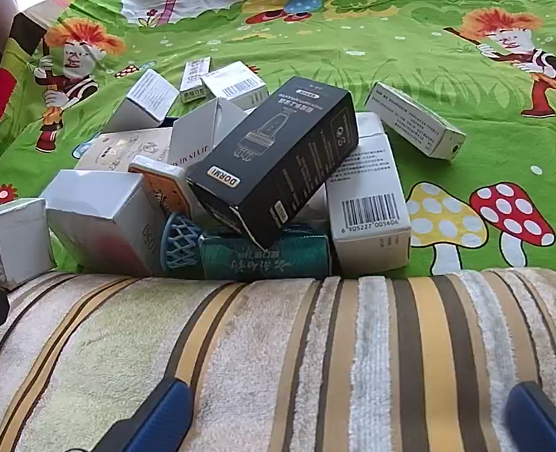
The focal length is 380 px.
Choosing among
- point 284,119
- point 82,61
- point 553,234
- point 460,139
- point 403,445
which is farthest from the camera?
point 82,61

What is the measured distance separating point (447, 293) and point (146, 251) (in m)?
0.159

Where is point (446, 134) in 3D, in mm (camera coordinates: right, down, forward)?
(108, -63, 224)

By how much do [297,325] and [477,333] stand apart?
61 mm

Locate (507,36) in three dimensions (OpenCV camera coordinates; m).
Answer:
(0.280, -0.261, 0.377)

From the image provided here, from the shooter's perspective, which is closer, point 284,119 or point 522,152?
point 284,119

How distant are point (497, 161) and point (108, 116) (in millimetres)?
397

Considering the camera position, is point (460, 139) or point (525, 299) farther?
point (460, 139)

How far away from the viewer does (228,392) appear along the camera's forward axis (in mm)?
102

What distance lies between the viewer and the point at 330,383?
0.098 metres

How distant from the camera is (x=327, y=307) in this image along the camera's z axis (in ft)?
0.431

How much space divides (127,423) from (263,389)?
41mm

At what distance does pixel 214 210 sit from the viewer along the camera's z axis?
178 mm

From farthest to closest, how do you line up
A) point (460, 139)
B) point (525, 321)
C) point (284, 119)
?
1. point (460, 139)
2. point (284, 119)
3. point (525, 321)

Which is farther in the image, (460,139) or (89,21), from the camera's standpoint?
(89,21)

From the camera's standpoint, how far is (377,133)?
0.243 metres

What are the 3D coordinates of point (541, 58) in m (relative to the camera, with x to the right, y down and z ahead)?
(0.304, -0.219, 0.343)

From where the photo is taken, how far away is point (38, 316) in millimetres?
149

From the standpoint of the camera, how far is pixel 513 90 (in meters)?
0.302

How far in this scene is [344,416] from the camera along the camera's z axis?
8.8 centimetres

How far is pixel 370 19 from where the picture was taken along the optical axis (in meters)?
0.448

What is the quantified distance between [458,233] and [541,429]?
6.33 inches

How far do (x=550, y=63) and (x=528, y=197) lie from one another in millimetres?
261
